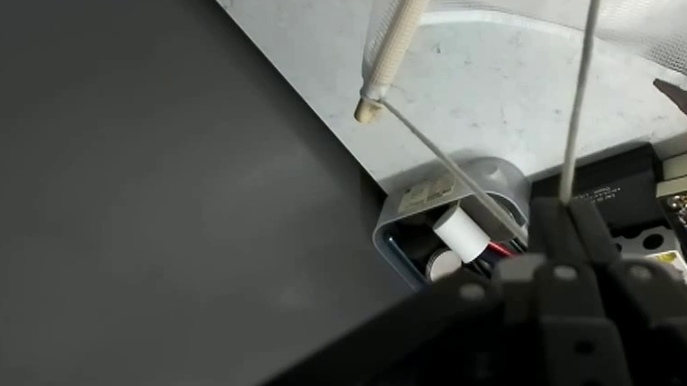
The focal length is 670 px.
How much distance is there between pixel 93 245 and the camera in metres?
0.525

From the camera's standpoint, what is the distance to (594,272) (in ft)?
0.420

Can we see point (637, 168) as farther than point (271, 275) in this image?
No

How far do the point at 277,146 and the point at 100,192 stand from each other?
14.5 centimetres

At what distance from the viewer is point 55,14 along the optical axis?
0.512 meters

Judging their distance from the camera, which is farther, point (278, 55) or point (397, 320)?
point (278, 55)

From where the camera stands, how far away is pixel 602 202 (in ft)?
1.770

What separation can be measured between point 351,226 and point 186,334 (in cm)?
17.4

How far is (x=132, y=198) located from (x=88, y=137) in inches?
2.14

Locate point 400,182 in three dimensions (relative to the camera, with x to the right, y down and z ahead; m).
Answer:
(0.055, -0.011, 0.639)

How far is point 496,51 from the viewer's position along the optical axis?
1.686ft

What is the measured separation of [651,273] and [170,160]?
0.470 meters

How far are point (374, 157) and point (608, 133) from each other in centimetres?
21.3

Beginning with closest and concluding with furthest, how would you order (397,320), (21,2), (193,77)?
(397,320) < (21,2) < (193,77)

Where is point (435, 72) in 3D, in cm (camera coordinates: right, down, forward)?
(7.6, -10.0, 54.4)

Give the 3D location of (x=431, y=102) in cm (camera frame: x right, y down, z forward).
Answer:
(7.5, -7.8, 56.6)

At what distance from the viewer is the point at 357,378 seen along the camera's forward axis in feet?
0.323

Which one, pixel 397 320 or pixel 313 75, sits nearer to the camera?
pixel 397 320

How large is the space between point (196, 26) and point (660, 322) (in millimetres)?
516

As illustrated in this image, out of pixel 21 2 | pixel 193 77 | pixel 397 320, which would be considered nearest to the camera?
pixel 397 320

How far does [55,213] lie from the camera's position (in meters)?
0.514

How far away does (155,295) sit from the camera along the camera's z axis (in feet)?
1.788

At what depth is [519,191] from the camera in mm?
572
